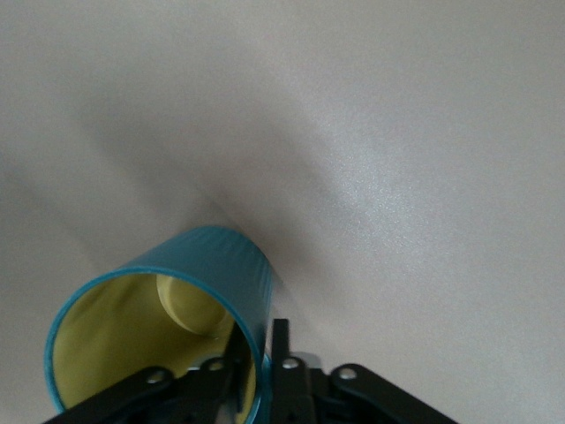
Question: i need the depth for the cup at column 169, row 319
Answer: 21.0 cm

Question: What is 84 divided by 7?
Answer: 12

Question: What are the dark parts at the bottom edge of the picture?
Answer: The gripper's black fingers

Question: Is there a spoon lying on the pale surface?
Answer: No, there is no spoon in view.

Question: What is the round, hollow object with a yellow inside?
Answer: A blue cup

